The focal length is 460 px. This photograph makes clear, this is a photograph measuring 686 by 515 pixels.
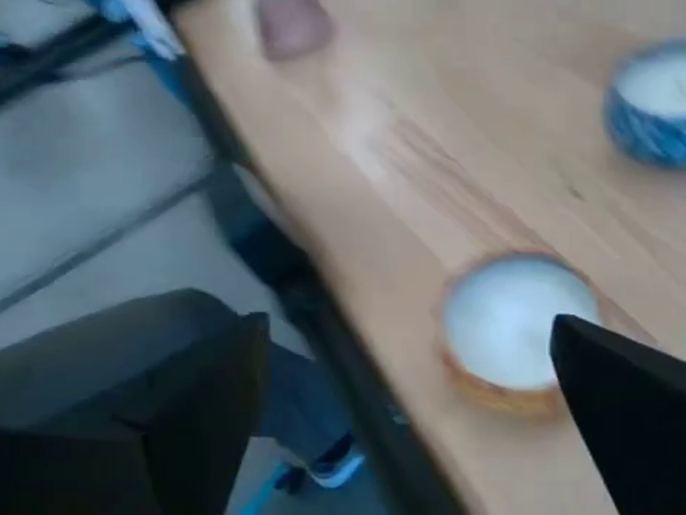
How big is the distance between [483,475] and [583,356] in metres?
0.105

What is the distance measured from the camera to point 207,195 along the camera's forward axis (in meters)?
0.231

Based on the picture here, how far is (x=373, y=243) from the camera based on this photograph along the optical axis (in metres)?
0.254

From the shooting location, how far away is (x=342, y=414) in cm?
20.7

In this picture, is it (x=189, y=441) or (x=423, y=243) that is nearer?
(x=189, y=441)

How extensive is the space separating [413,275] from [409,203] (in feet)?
0.156

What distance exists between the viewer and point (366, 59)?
35.5cm

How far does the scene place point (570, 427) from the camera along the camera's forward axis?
0.171 metres

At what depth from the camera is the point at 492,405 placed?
0.186m

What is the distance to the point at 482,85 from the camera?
0.294 m

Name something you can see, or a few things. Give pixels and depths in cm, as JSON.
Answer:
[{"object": "gold votive", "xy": [503, 336], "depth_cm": 16.7}]

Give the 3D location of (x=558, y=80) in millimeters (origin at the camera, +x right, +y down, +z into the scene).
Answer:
(131, -108, 274)

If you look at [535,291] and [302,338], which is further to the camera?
[302,338]

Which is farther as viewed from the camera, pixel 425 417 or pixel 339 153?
pixel 339 153

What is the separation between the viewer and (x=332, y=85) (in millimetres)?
351

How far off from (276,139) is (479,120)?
143 mm

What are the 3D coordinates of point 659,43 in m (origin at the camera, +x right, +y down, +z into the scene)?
(0.189, -0.127, 0.263)

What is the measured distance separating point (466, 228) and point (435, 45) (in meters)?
0.170
